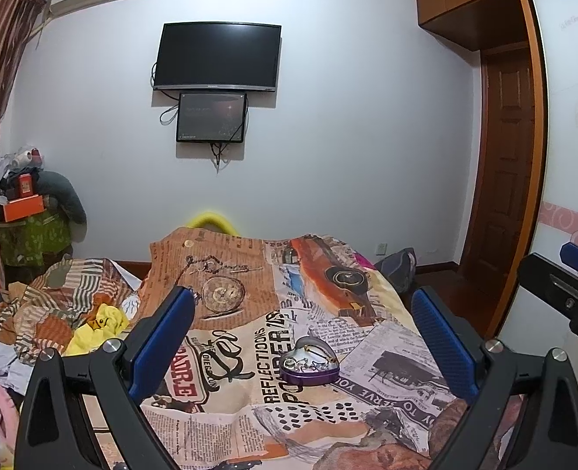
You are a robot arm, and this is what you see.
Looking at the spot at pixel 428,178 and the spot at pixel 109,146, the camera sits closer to the spot at pixel 109,146.
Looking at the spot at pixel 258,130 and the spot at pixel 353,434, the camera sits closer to the spot at pixel 353,434.
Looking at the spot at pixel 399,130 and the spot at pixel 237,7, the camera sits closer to the spot at pixel 237,7.
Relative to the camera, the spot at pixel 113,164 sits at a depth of 1.4 meters.
